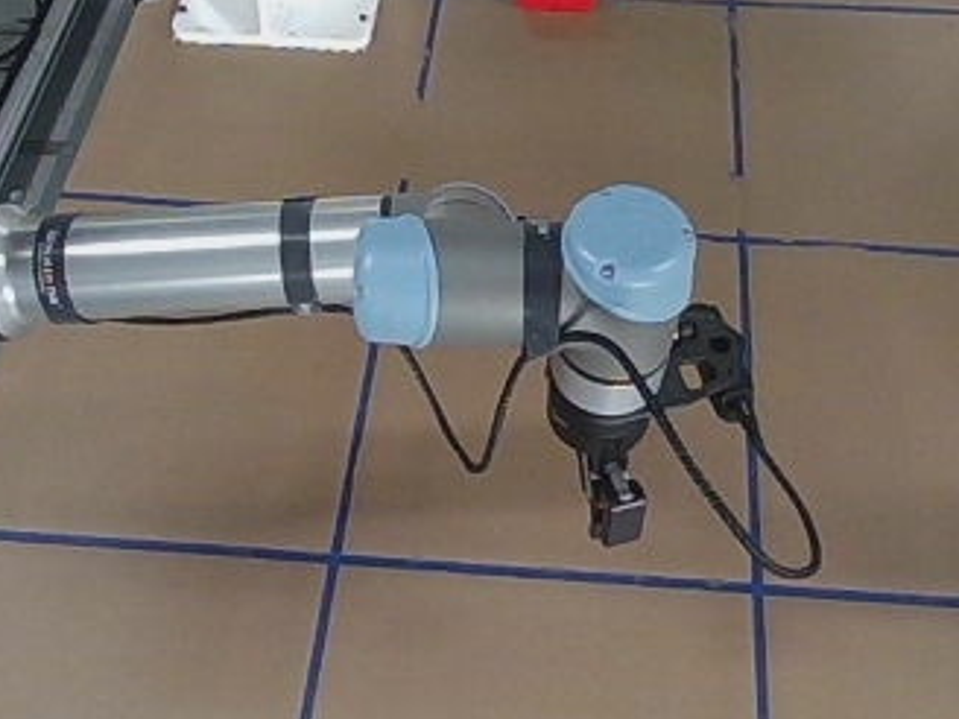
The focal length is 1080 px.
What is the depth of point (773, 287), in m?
1.198
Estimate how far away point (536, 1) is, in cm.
144.8
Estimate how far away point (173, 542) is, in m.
1.032
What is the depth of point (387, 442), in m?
1.092
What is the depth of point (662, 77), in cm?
138.8
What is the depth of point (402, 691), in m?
0.956
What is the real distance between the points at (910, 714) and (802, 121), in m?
0.697
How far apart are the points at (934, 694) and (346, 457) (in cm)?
58.8
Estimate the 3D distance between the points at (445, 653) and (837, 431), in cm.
44.7
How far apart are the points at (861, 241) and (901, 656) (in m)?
0.462
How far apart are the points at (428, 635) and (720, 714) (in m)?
0.268
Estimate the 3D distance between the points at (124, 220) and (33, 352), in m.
0.503
